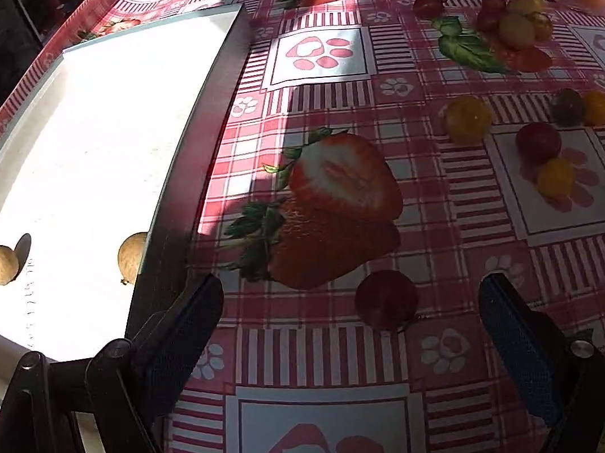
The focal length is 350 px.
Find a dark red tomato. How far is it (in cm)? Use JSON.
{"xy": [386, 306], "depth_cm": 11.5}
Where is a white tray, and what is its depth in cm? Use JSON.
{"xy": [211, 110], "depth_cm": 17.6}
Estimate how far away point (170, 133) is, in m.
0.195
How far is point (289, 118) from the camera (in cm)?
19.4
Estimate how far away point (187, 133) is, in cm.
14.9
